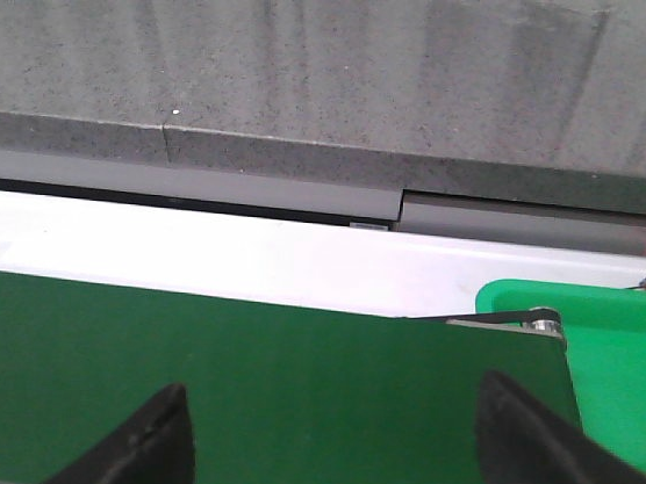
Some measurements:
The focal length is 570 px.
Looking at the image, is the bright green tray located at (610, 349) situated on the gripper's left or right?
Right
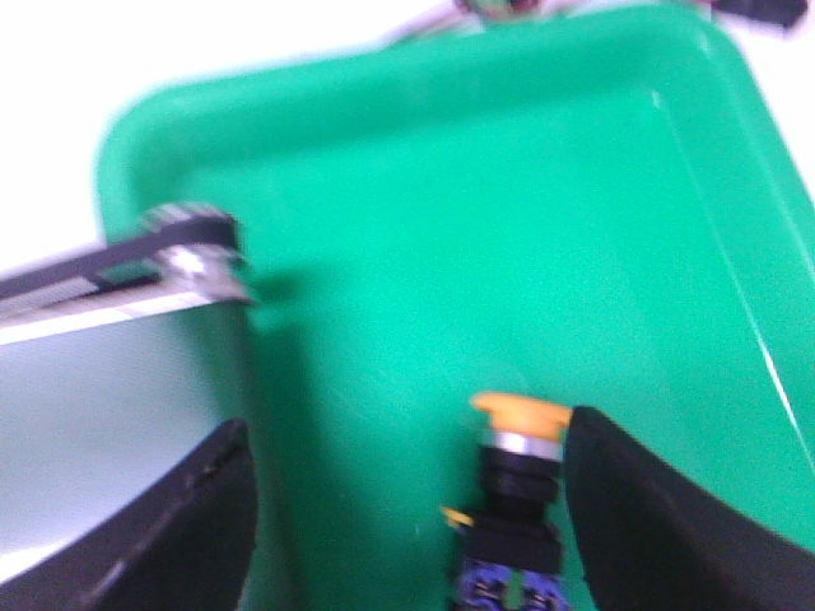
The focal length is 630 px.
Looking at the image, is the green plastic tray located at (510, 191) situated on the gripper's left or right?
Right
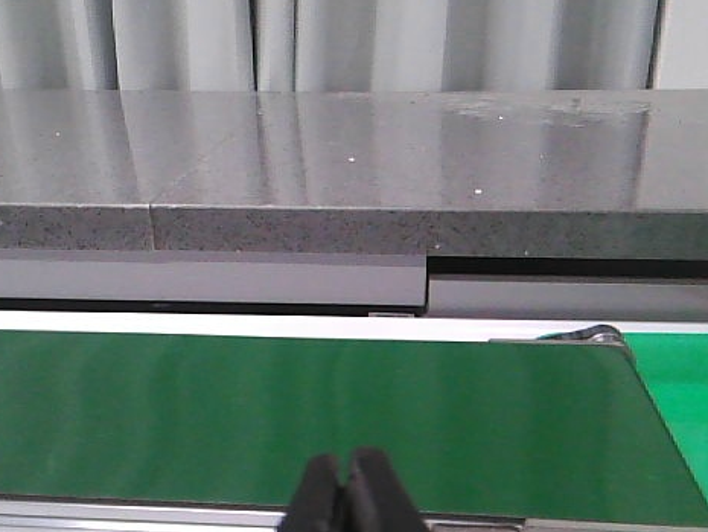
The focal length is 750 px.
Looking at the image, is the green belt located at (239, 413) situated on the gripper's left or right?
Left
